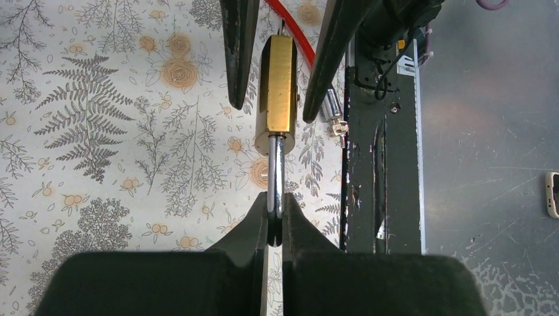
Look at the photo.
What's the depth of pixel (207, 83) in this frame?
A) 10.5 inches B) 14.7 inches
B)
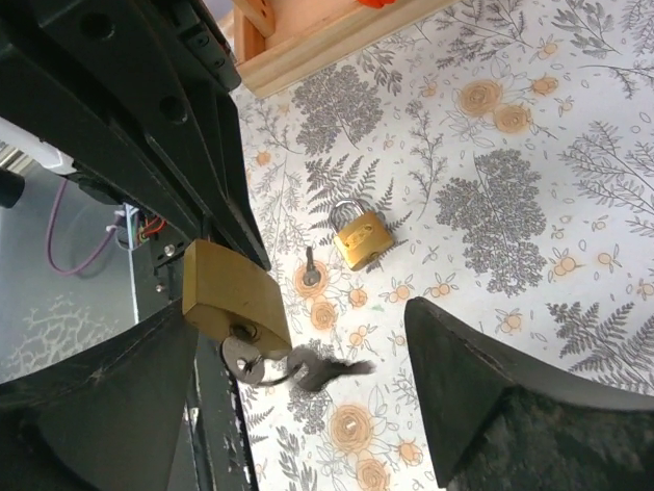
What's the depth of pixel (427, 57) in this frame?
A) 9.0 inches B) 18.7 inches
B)
